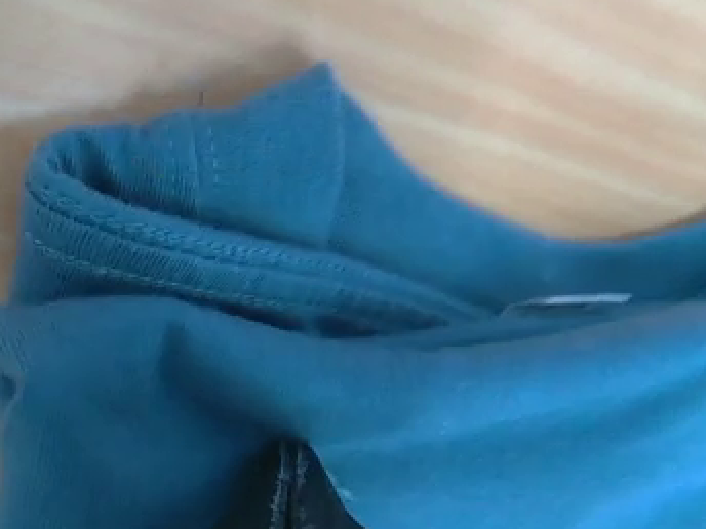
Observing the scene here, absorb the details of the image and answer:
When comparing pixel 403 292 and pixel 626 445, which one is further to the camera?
pixel 626 445

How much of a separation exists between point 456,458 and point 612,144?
0.268ft

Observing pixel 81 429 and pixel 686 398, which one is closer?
pixel 81 429

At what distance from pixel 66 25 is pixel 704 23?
5.80 inches

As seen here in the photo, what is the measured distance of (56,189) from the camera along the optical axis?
0.111m

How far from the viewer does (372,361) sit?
0.449 ft

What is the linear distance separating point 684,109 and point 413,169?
0.084 metres

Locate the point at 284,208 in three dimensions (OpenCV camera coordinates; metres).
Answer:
(-0.011, -0.009, 0.133)

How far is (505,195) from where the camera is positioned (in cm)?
17.3

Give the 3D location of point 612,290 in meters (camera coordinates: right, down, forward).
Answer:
(0.061, 0.006, 0.193)

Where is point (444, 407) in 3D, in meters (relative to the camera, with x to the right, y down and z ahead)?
(0.016, 0.026, 0.143)

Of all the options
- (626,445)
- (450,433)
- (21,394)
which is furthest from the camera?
(626,445)

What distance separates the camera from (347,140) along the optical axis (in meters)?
0.142

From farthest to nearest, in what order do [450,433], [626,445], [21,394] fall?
[626,445] > [450,433] > [21,394]

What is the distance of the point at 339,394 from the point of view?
13.1 centimetres

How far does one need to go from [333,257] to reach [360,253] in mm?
11

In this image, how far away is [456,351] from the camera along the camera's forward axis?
0.148 m

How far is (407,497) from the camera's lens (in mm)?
155

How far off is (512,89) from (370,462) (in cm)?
7.9

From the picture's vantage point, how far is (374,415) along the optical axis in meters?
0.136

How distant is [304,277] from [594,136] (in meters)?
0.084

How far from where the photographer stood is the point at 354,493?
14.8 centimetres
